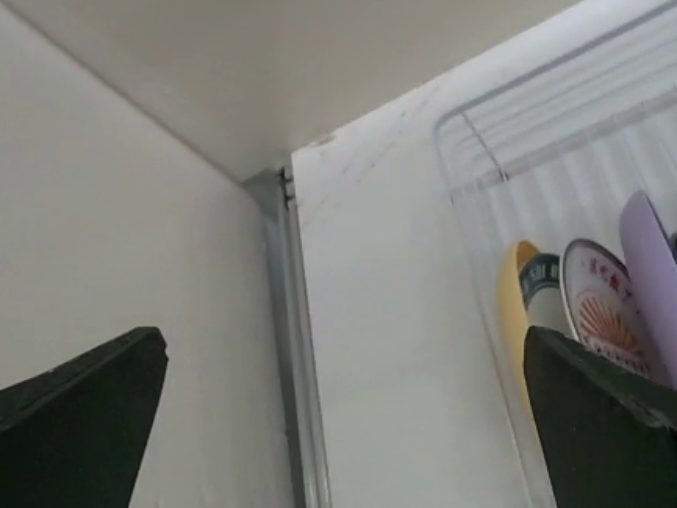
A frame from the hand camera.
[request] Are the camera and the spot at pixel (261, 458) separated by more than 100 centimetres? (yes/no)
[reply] no
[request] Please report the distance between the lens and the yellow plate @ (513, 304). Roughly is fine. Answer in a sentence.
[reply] The distance from the camera to the yellow plate @ (513, 304) is 42 centimetres.
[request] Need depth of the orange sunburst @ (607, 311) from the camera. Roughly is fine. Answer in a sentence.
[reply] From where the picture was taken, the orange sunburst @ (607, 311) is about 40 centimetres away.
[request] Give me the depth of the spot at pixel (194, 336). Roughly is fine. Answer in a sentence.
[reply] The distance from the camera to the spot at pixel (194, 336) is 67 centimetres.
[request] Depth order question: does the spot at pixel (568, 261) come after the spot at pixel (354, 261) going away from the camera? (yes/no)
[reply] no
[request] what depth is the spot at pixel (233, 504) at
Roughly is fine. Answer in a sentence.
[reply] Judging by eye, the spot at pixel (233, 504) is 62 centimetres from the camera.
